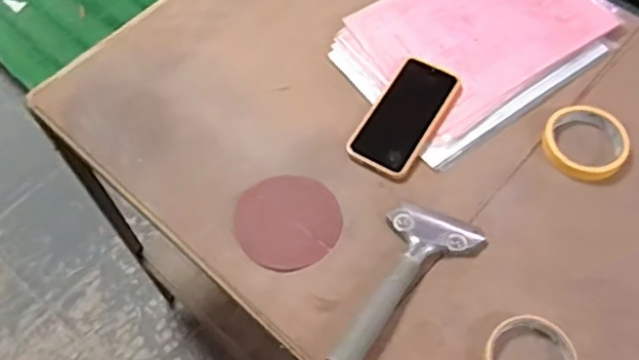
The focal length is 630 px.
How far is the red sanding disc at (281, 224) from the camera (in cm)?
69.7
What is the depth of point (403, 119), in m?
0.749
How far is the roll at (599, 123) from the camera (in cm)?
71.7
